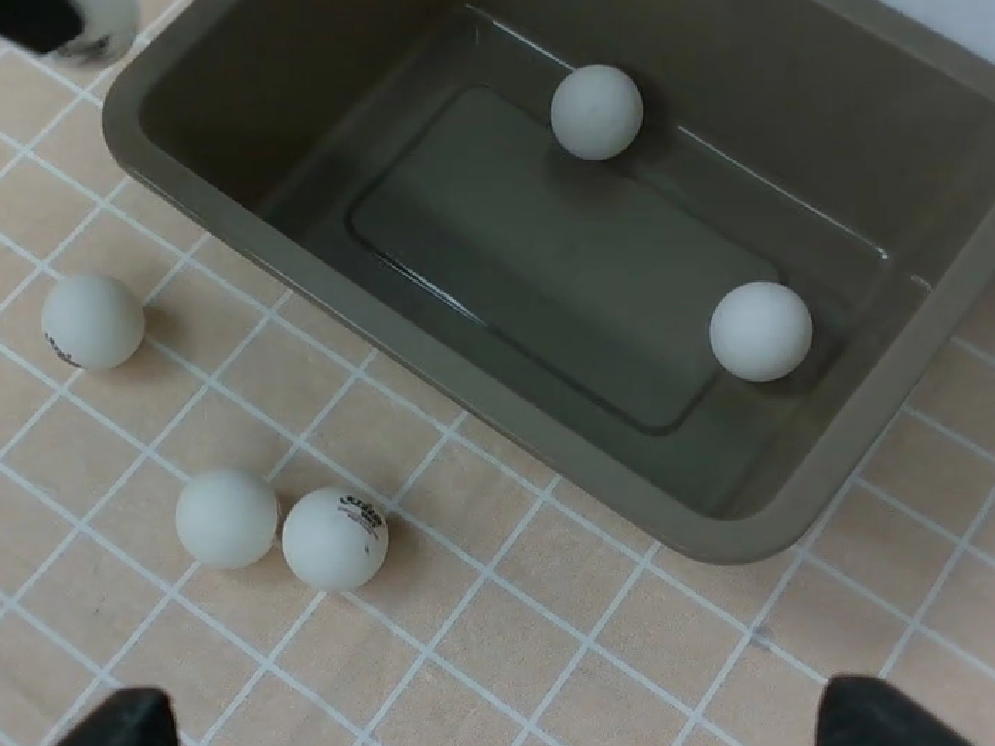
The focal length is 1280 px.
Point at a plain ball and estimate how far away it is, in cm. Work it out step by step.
Pixel: (94, 322)
Edges: (43, 322), (145, 322)
Size in the image = 145 - 43 = 102 px
True size ≈ 4.0 cm
Distance from the camera = focal length · true size / size in the image = 1280 · 4.0 / 102 = 50.2 cm
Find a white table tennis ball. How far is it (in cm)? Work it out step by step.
Pixel: (760, 329)
Edges: (709, 331), (811, 331)
Size in the image = 811 - 709 = 102 px
True size ≈ 4.0 cm
Distance from the camera = focal length · true size / size in the image = 1280 · 4.0 / 102 = 50.2 cm
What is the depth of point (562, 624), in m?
0.497
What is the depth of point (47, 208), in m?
0.576
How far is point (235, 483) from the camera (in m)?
0.484
